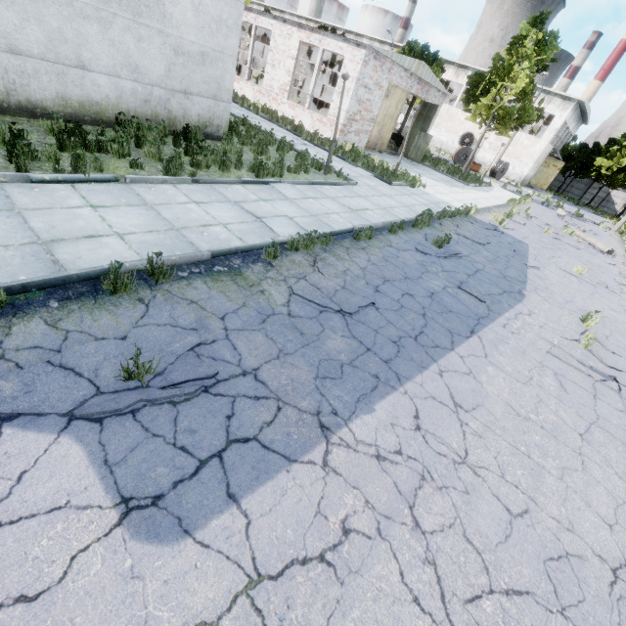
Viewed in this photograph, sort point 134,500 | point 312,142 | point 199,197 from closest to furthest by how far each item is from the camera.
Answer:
point 134,500, point 199,197, point 312,142

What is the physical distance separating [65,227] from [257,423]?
4.37 m

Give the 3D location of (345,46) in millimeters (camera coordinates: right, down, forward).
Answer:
(1830, -14889, 17484)

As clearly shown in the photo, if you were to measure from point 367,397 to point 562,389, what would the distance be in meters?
4.16

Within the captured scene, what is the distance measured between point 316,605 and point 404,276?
247 inches

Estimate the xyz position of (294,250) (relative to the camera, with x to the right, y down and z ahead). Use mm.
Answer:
(-383, -1314, 6621)

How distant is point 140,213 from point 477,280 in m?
8.38

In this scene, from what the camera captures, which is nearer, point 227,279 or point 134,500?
point 134,500

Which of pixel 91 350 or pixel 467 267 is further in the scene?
pixel 467 267

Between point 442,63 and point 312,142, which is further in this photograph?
point 442,63

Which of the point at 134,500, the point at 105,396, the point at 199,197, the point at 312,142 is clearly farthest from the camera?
the point at 312,142

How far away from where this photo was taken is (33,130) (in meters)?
7.25

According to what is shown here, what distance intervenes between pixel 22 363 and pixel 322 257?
5.10m

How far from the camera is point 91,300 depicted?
388 cm

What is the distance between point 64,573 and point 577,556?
461 centimetres

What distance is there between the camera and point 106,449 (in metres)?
2.67

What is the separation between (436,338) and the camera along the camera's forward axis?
5676 mm

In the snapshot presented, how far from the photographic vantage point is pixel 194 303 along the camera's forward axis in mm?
4406

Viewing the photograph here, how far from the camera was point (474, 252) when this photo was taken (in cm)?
1072

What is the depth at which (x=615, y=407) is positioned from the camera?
5766 mm

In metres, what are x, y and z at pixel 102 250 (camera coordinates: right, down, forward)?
(-3.10, -0.91, 4.61)

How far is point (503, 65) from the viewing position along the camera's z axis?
25969mm

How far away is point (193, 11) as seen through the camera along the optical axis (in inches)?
346
